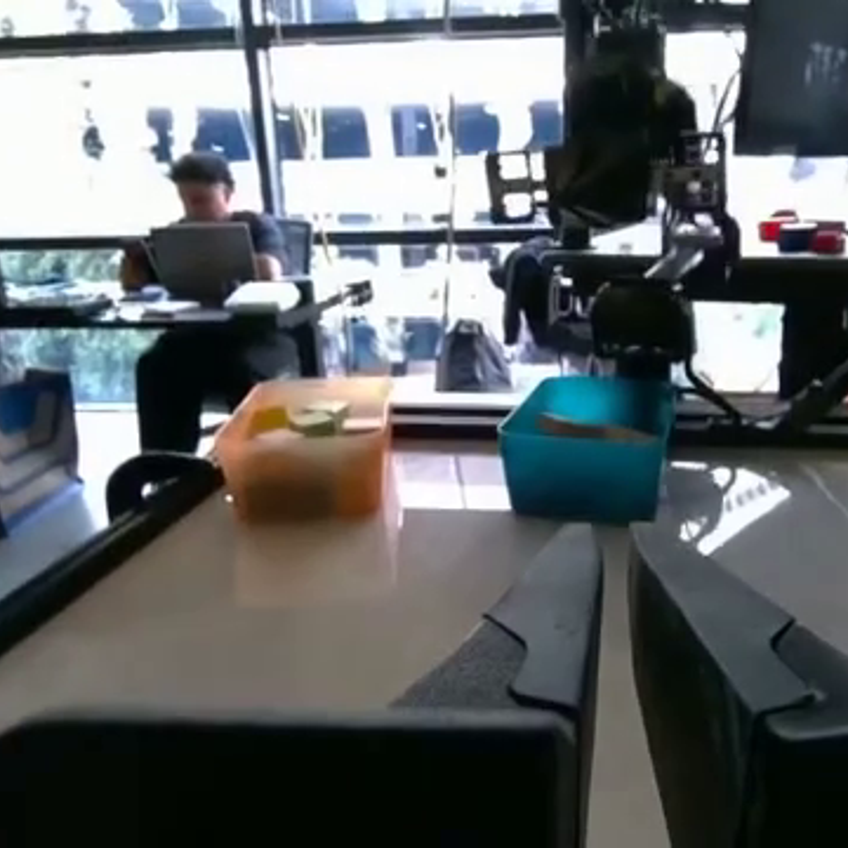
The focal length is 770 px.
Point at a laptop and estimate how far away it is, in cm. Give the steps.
Pixel: (210, 236)
Opposite edges: (151, 263), (253, 263)
Apparent size = 253 - 151 = 102 px
Physical size: about 33.6 cm
Depth = focal length * physical size / apparent size = 770 * 33.6 / 102 = 253.6 cm
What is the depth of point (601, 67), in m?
0.535
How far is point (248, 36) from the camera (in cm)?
300.9
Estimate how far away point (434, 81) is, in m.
3.035
